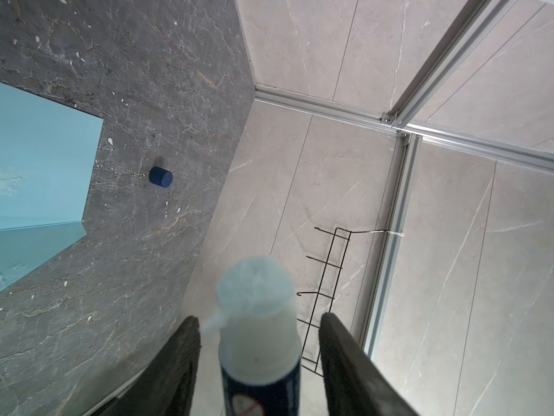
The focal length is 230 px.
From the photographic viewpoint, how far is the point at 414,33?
43.5cm

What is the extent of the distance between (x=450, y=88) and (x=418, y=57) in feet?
0.373

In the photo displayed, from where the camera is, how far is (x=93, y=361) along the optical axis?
0.340m

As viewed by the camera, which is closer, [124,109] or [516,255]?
[124,109]

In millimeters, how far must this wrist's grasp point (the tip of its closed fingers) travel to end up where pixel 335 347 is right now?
32

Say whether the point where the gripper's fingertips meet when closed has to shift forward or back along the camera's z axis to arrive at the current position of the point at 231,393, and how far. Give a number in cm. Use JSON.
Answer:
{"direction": "back", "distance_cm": 2.9}

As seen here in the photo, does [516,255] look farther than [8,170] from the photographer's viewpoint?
Yes

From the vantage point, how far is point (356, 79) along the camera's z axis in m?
0.581

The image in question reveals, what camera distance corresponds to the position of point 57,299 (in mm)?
251

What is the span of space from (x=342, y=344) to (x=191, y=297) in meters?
0.668

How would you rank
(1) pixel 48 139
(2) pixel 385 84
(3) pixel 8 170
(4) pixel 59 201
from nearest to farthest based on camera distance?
(3) pixel 8 170 < (1) pixel 48 139 < (4) pixel 59 201 < (2) pixel 385 84

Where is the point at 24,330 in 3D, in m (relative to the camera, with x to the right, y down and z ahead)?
(-0.260, 0.118, 0.226)

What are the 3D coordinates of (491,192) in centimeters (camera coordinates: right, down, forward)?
(56.2, -4.0, 65.1)

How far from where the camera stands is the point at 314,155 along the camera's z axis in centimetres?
70.3

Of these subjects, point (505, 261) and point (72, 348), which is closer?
point (72, 348)

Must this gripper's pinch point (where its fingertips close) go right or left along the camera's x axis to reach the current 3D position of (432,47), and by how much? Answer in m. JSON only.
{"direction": "right", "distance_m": 0.303}

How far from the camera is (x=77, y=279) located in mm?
269

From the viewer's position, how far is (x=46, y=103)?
0.183 m

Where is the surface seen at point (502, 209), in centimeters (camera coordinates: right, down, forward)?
(57.8, 0.3, 64.3)

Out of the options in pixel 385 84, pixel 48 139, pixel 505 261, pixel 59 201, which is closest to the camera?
pixel 48 139

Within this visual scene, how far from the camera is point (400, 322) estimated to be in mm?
616

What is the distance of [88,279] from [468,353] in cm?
79.0

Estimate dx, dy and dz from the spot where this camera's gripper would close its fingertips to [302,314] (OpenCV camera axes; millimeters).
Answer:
(72, 214, 537)

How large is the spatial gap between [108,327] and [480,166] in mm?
912

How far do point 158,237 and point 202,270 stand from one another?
287 mm

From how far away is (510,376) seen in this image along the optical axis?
582mm

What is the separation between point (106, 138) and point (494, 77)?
26.75 inches
